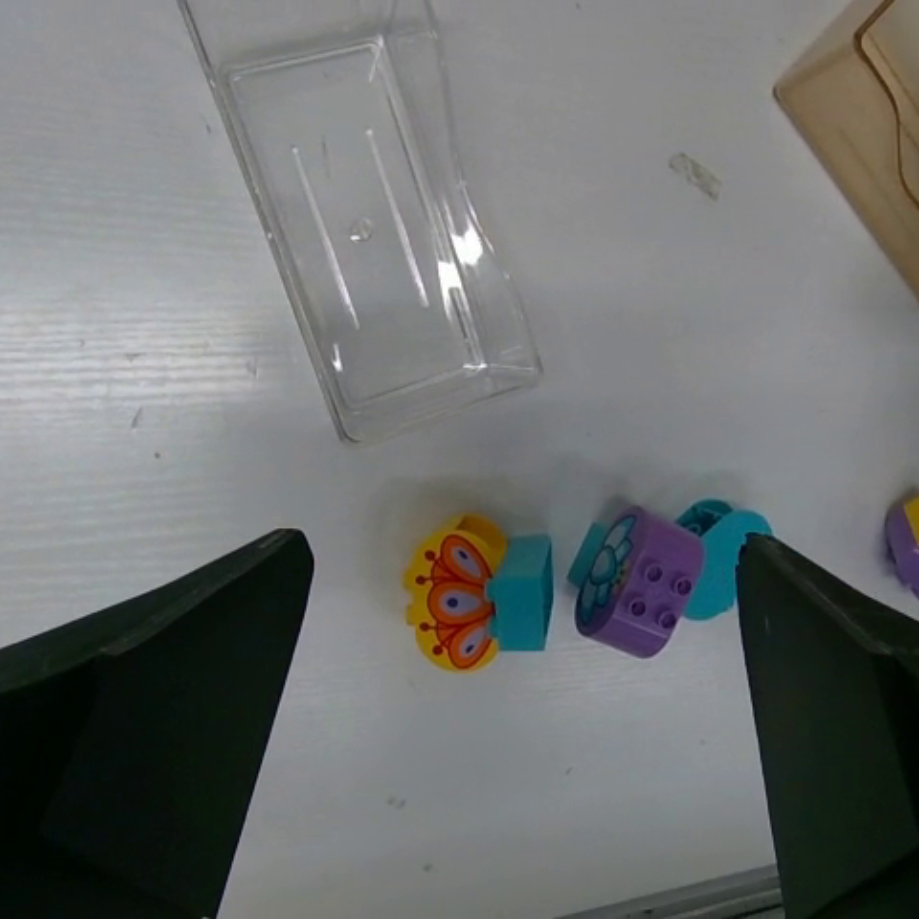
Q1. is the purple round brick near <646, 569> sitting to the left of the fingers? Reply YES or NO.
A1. NO

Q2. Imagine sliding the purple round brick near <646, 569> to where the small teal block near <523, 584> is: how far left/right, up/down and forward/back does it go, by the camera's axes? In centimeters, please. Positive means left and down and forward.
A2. [5, 0, -2]

